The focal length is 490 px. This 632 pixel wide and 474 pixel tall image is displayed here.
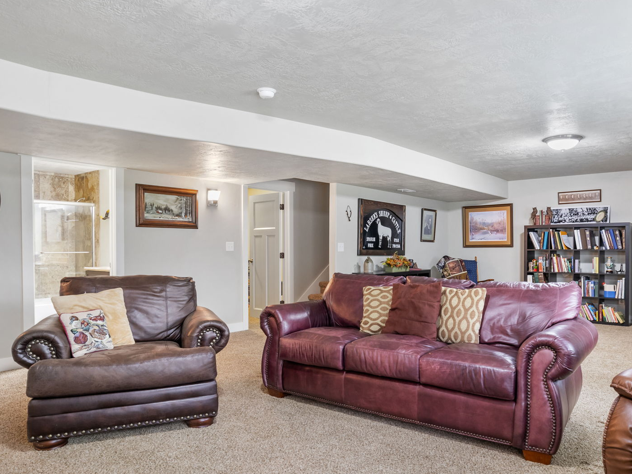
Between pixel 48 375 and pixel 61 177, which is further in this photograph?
pixel 61 177

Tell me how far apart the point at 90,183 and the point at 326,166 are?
3.58 m

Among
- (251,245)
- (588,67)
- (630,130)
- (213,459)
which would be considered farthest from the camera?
(251,245)

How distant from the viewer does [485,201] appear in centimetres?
807

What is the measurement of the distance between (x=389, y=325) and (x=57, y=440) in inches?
81.4

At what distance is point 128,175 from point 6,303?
5.64ft

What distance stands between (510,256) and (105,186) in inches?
240

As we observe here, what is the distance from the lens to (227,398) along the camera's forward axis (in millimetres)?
3551

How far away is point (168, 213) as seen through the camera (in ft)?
19.2

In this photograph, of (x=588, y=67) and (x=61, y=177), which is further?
(x=61, y=177)

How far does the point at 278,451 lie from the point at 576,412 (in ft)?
6.47

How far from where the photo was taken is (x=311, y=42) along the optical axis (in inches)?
109

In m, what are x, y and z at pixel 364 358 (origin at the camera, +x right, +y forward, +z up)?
(0.31, 3.02, -0.76)

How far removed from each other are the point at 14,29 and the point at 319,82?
1.74m

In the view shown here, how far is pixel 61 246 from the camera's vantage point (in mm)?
6597

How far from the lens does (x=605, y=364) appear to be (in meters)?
4.26

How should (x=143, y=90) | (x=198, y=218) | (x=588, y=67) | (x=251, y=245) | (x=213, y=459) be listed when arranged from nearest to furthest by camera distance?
(x=213, y=459), (x=588, y=67), (x=143, y=90), (x=198, y=218), (x=251, y=245)

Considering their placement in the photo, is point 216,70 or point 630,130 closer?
point 216,70

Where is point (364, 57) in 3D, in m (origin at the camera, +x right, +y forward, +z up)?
(0.30, 2.96, 1.08)

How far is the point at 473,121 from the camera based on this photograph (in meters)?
4.34

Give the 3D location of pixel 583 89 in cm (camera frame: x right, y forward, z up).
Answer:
(193, 339, 106)

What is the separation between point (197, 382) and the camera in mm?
2975

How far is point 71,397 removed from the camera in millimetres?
2757
